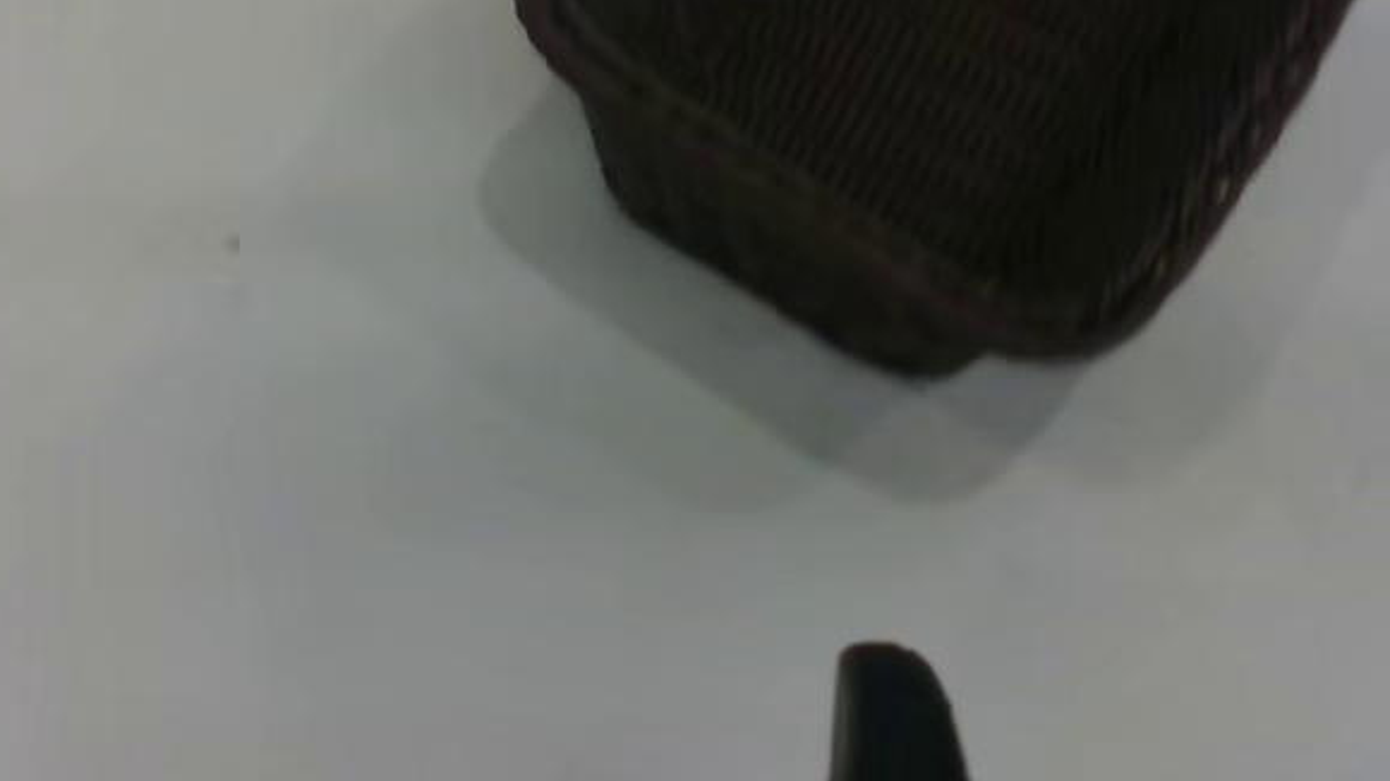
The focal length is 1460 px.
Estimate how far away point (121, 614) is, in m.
0.431
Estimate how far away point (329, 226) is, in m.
0.489
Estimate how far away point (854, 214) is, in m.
0.382
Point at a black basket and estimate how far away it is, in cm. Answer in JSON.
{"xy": [935, 87], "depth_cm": 50.8}
